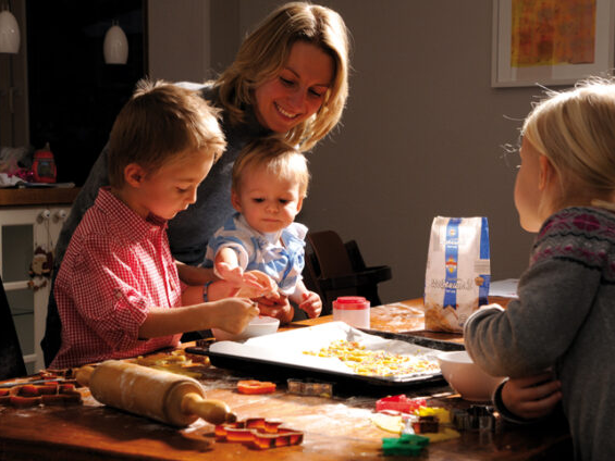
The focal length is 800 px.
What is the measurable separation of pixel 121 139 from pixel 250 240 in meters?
0.44

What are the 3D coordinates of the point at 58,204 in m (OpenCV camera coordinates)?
(-1.15, -0.12, 3.67)

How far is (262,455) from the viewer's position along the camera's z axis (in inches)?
36.1

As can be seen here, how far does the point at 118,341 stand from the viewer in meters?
1.48

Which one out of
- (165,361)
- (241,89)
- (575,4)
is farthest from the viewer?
(575,4)

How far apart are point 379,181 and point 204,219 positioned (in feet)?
7.84

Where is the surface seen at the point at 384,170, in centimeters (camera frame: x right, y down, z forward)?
(41, -32, 425)

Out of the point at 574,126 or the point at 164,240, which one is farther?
the point at 164,240

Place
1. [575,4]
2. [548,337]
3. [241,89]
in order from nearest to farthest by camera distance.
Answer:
[548,337]
[241,89]
[575,4]

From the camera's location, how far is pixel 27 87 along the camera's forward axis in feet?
16.0

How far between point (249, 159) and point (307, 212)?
2628 mm

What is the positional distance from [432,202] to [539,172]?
289 centimetres

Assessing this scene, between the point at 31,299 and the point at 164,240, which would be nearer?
the point at 164,240

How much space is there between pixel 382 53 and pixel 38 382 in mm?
3288

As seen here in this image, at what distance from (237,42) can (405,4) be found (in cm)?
109

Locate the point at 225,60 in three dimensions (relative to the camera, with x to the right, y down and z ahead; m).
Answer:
(-0.47, -0.98, 4.60)

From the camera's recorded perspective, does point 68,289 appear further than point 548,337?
Yes

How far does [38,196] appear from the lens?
3551 mm

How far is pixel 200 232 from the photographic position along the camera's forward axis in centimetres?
200

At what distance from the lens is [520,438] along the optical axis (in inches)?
40.2

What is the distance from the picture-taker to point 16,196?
345cm

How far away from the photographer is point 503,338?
1.05m

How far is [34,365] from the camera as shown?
142 inches
